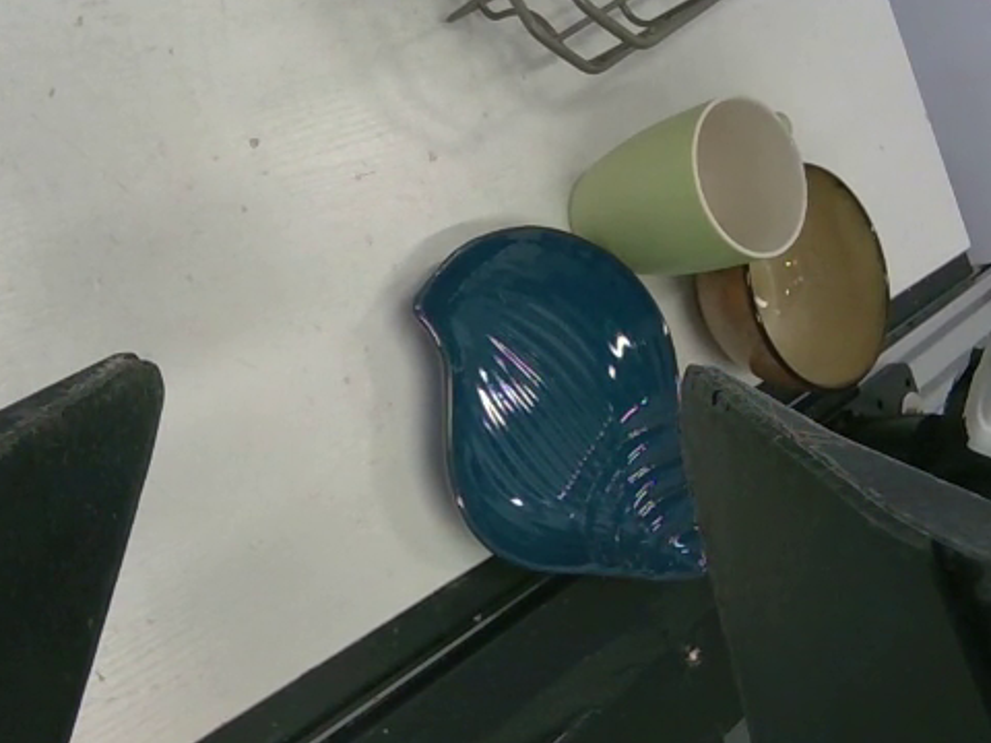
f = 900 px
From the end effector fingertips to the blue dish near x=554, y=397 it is 29.1 centimetres.
